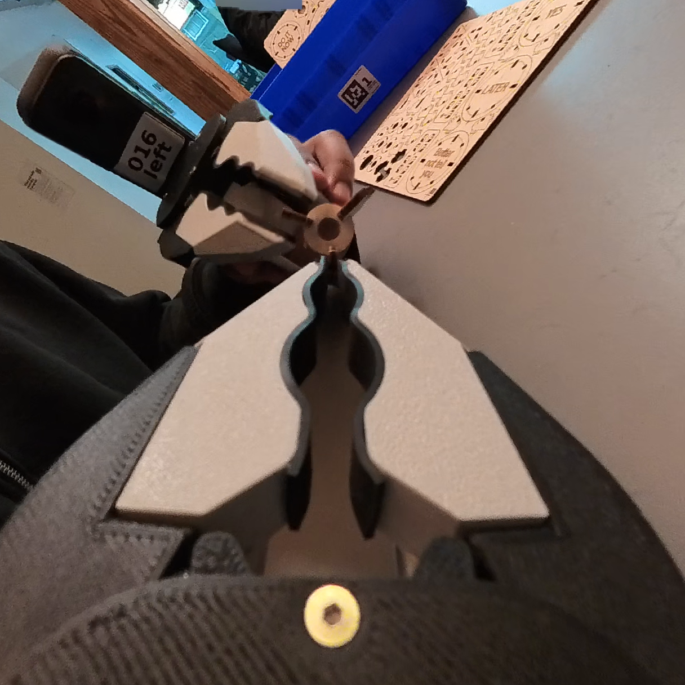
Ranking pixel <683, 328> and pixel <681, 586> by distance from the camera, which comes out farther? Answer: pixel <683, 328>
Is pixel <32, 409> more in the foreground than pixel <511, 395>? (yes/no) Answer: no
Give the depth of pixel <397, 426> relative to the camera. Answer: ~7.9 centimeters
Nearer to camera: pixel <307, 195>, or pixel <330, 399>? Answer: pixel <307, 195>
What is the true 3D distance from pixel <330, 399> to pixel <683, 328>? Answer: ~16.8 centimeters
